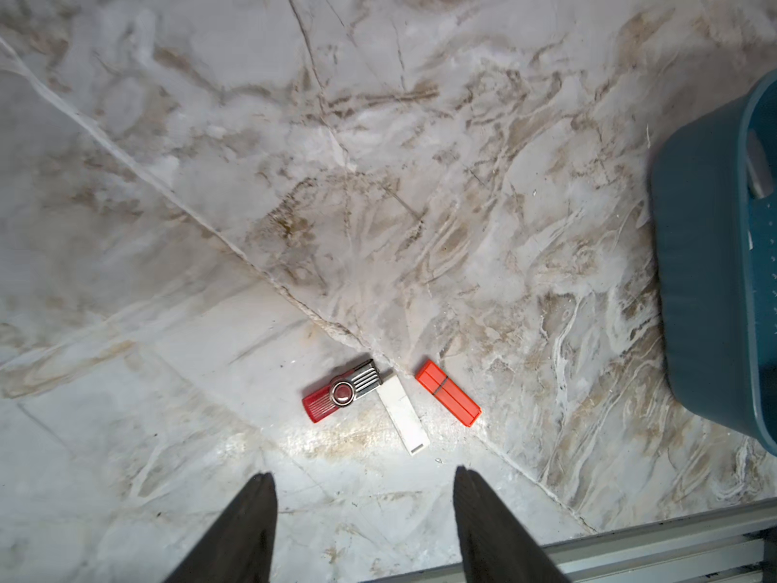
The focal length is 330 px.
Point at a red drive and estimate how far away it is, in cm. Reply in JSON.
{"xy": [431, 377], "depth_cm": 23.3}
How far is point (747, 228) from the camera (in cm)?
20.4
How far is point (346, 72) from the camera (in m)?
0.218
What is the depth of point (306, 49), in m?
0.213
